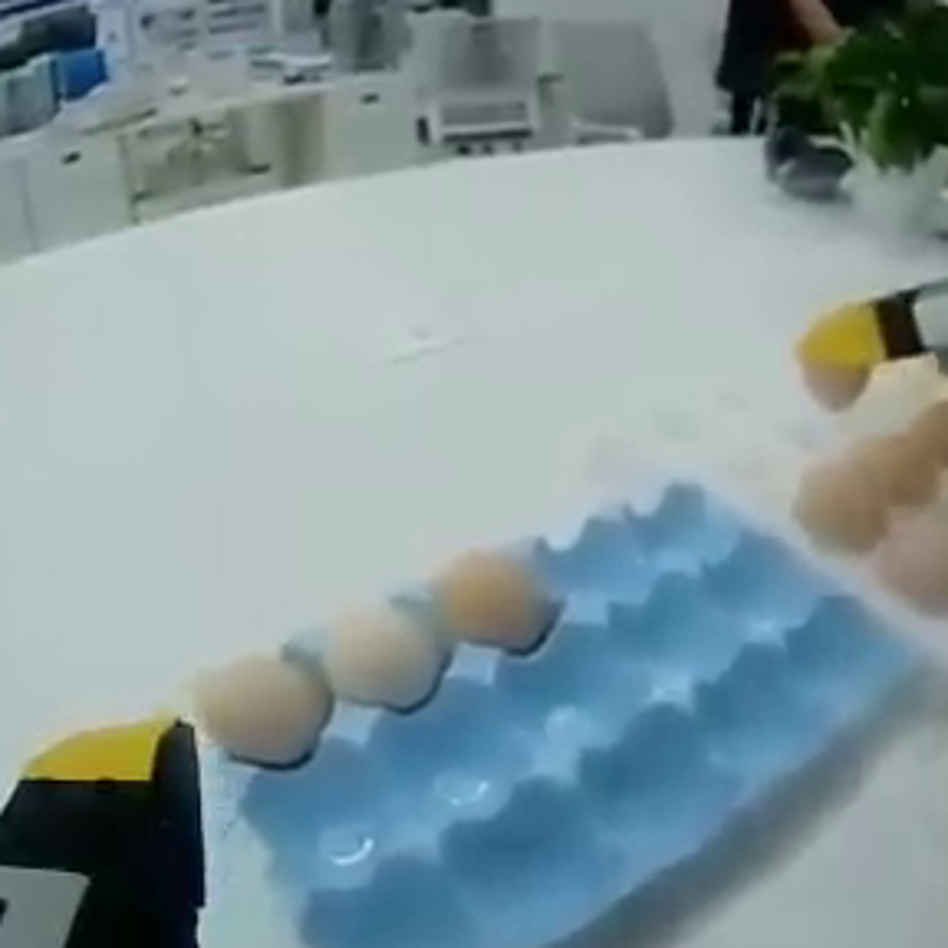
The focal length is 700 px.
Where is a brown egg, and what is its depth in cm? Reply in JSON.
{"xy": [488, 597], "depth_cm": 24.9}
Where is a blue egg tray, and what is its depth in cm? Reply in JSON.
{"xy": [465, 831], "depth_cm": 17.9}
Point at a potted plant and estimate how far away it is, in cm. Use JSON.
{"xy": [913, 87], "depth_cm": 74.5}
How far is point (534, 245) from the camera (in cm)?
73.9
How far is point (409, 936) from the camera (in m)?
0.154
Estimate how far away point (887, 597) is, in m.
0.266
